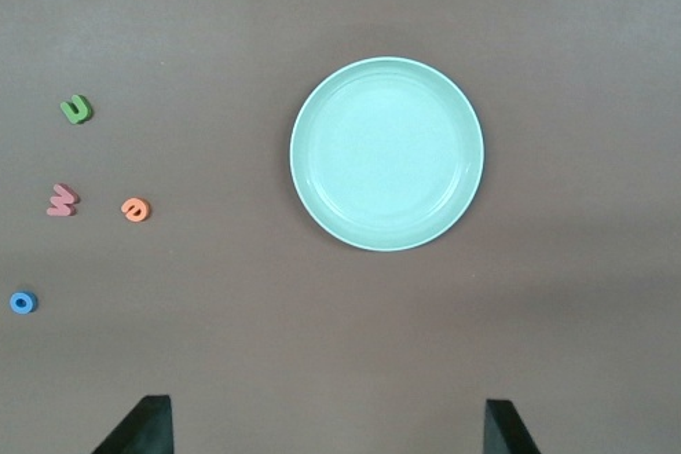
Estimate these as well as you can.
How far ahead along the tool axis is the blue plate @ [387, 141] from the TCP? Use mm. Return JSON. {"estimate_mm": 407}
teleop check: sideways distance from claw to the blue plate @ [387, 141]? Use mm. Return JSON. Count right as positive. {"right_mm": 35}
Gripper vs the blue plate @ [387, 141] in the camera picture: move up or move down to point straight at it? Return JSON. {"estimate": "up"}
